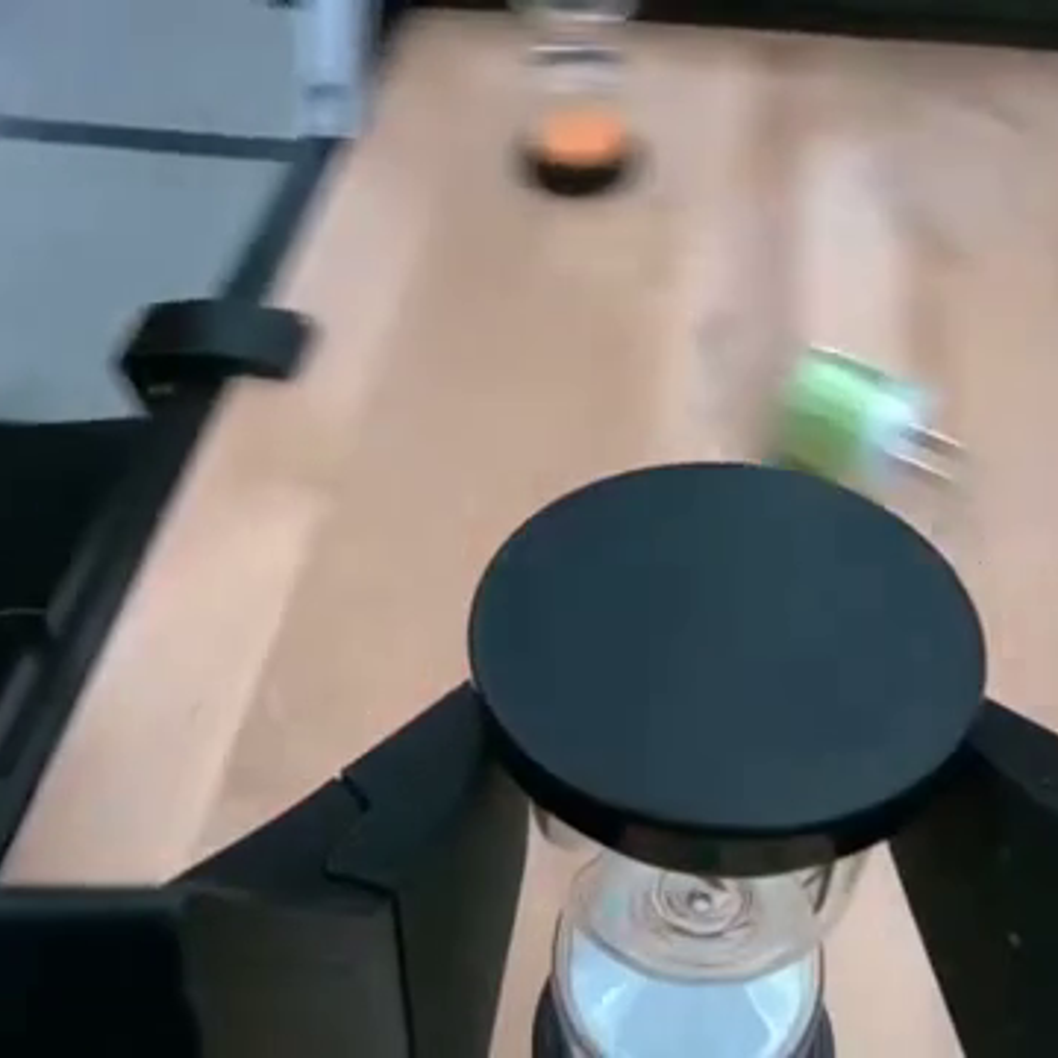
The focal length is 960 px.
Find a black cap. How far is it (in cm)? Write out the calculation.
Location: (730, 650)
Endpoints: (474, 670), (983, 670)
Apparent size = 983 - 474 = 509 px
Actual size ≈ 4.4 cm
Distance = focal length × actual size / apparent size = 960 × 4.4 / 509 = 8.3 cm
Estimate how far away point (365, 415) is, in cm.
30.9
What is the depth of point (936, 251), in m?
0.353
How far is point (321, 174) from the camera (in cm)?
38.3
